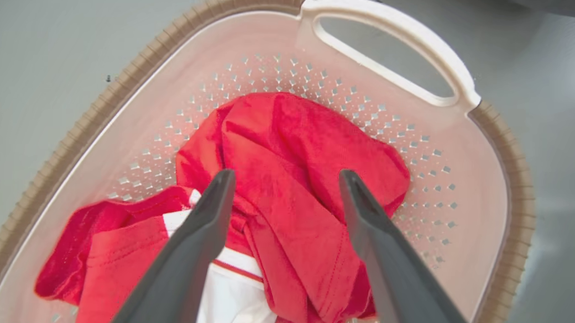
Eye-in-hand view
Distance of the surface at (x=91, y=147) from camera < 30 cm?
Yes
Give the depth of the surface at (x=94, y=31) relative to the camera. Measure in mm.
~333 mm
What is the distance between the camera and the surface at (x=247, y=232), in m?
~0.190 m
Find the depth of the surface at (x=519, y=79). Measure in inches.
~12.3 in
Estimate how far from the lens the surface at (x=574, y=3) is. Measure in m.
~0.228 m
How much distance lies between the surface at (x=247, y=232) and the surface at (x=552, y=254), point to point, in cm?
~34.0 cm
